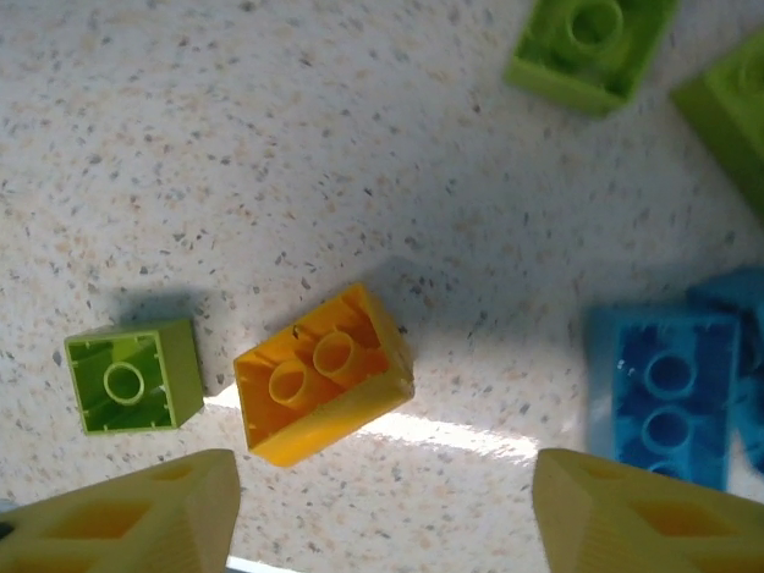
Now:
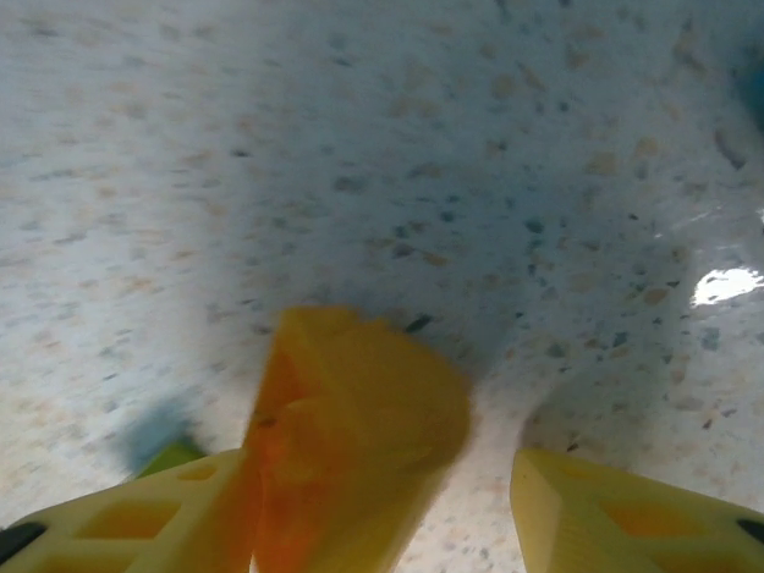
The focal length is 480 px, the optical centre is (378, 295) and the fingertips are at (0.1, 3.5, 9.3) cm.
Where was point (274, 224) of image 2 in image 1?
[360, 236]
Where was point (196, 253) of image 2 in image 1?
[298, 220]
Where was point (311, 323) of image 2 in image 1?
[362, 297]
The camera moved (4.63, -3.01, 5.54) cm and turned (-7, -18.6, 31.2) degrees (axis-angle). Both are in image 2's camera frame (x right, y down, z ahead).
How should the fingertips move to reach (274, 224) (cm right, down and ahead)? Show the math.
Match in image 1: (360, 236)
Lens distortion: small
Corrected for the turn = (360, 236) rotated by (7, 18.6, -31.2) degrees = (467, 151)
Parallax in x = 467 − 274 = 193 px
Pixels from centre = 467 − 378 = 89 px
Depth = (focal length × move right − pixels from centre × move ahead) / parallax = (480 × 4.63 − 89 × 5.54) / 193 = (2222.4 − 493.06) / 193 = 1729.34 / 193 = 9.0 cm
Right of the camera = (x − centre x) × depth / focal length = (274 − 378) × 9.0 / 480 = -1.9 cm
Down from the camera = (y − centre y) × depth / focal length = (224 − 295) × 9.0 / 480 = -1.3 cm
Offset = (right, down, depth) − fingertips = (-1.9, -1.3, 9.0) − (0.1, 3.5, 9.3) = (-2.0, -4.8, -0.3) cm
Is that point where the fingertips would close? no
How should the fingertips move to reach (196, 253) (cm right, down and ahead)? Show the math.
Match in image 1: (298, 220)
Lens distortion: small
Corrected for the turn = (298, 220) rotated by (7, 18.6, -31.2) degrees = (404, 174)
Parallax in x = 404 − 196 = 208 px
Pixels from centre = 404 − 378 = 26 px
Depth = (focal length × move right − pixels from centre × move ahead) / parallax = (480 × 4.63 − 26 × 5.54) / 208 = (2222.4 − 144.04) / 208 = 2078.36 / 208 = 10.0 cm
Right of the camera = (x − centre x) × depth / focal length = (196 − 378) × 10.0 / 480 = -3.8 cm
Down from the camera = (y − centre y) × depth / focal length = (253 − 295) × 10.0 / 480 = -0.9 cm
Offset = (right, down, depth) − fingertips = (-3.8, -0.9, 10.0) − (0.1, 3.5, 9.3) = (-3.9, -4.4, 0.7) cm
Is that point where the fingertips would close? no
